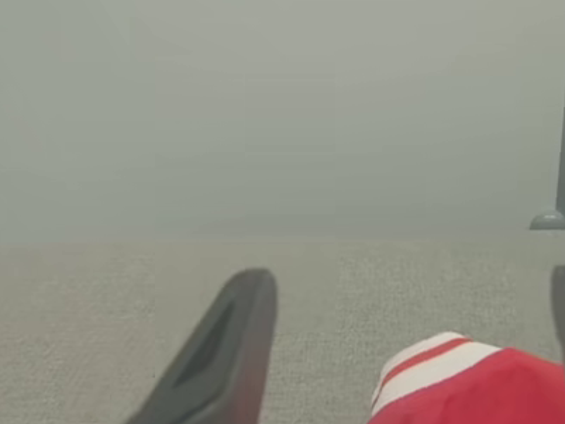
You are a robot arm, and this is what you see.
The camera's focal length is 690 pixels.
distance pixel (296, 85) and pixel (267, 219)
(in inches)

6.1

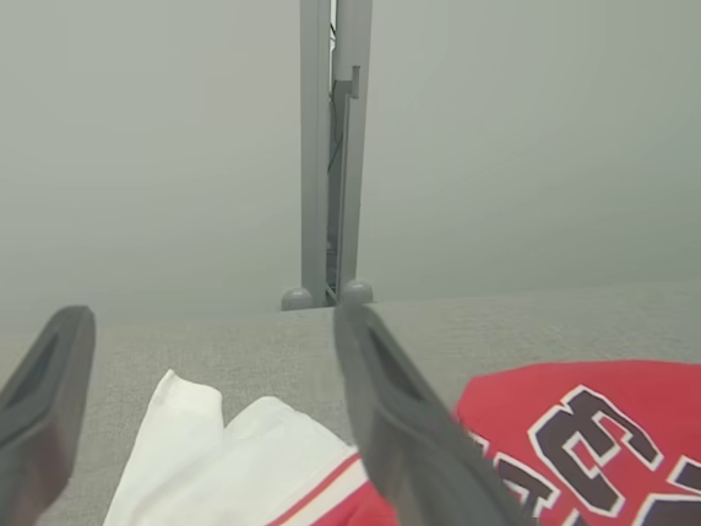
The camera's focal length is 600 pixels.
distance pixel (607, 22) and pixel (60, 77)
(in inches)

23.1

